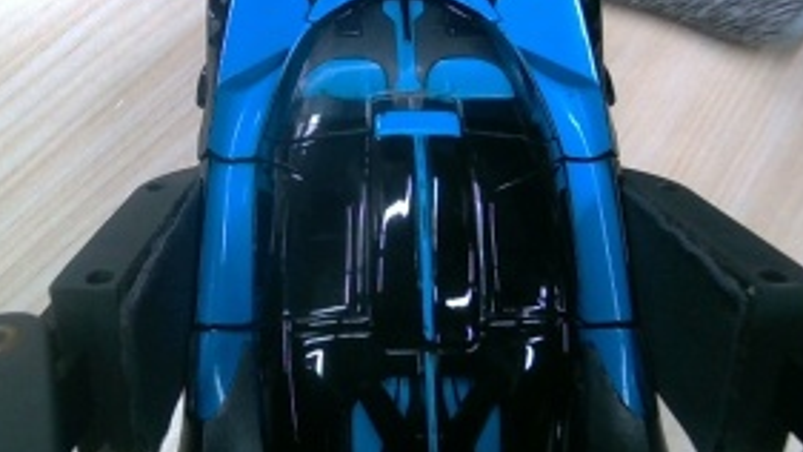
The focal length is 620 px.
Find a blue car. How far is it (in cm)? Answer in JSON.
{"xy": [418, 379], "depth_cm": 6.7}
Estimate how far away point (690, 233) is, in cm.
7.0
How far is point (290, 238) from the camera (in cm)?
7.5
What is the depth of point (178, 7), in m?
0.183
